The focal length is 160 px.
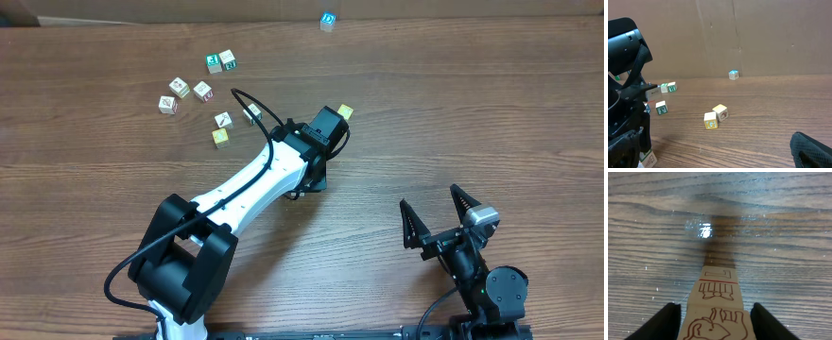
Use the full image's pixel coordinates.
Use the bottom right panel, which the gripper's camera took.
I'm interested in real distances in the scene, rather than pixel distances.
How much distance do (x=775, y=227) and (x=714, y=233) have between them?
0.164ft

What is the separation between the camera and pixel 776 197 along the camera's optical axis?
0.414 feet

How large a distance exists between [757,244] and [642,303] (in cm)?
12.3

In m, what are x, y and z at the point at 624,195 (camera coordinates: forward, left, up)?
(0.127, 0.080, 0.051)

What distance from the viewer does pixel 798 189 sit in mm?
124

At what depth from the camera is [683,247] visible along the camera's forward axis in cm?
13.7

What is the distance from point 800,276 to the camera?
14.2cm

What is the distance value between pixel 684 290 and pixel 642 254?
51mm

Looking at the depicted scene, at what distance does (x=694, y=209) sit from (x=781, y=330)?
0.104 meters

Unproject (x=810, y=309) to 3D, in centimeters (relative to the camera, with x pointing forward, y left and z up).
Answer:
(15.0, -8.3, -4.9)

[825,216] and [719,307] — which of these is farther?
[825,216]

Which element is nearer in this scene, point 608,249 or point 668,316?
point 668,316

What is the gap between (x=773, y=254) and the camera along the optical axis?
0.137 meters

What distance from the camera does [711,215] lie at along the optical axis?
130 mm

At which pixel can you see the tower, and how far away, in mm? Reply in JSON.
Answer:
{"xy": [717, 299], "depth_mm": 86}

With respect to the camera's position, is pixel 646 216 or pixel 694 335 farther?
pixel 646 216

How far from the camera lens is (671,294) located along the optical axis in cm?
14.8

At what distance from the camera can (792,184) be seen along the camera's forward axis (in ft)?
0.406
